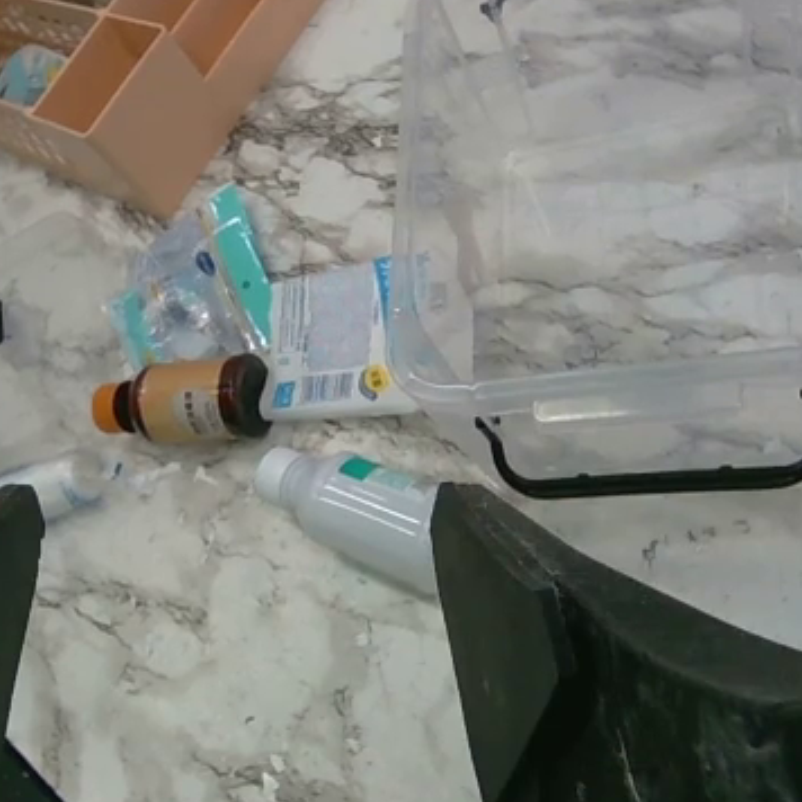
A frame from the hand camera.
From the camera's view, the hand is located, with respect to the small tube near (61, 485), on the right.
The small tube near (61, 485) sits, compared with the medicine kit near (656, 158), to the left in the photo.
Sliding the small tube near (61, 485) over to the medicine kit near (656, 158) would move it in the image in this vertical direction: up.
